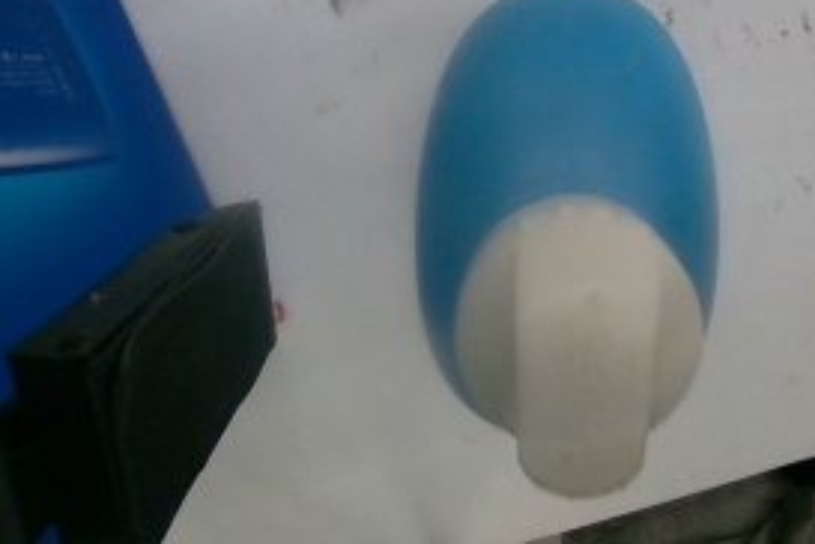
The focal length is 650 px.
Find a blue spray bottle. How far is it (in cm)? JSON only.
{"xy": [565, 228], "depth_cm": 8.5}
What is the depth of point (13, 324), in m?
0.166
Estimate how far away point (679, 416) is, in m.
0.289
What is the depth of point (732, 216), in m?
0.270
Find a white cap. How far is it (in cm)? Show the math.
Location: (580, 330)
Edges: (517, 433), (641, 218)
Size in pixels = sqrt((641 - 517)^2 + (433 - 218)^2) = 248 px
Real size: about 3.2 cm
Depth = focal length * real size / size in pixels = 650 * 3.2 / 248 = 8.4 cm
